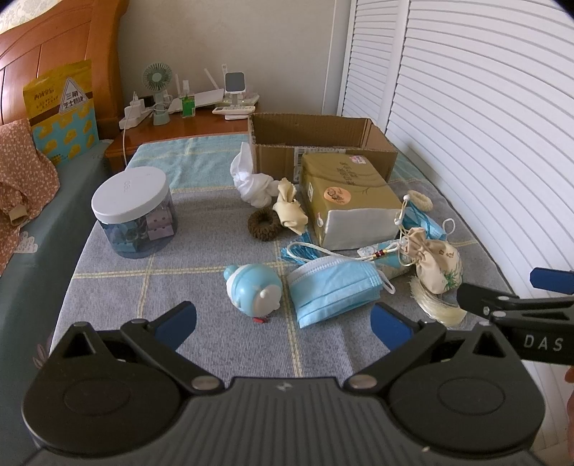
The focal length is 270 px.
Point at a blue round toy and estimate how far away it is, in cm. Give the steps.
Location: (255, 290)
Edge pixels: (226, 291), (282, 291)
Size in the image = 282 - 226 = 56 px
Physical size ~ 4.7 cm
Distance from the camera = focal length * physical size / size in the image = 270 * 4.7 / 56 = 22.7 cm
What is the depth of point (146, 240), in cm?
28.7
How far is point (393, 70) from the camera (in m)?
0.50
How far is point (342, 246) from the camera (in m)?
0.30
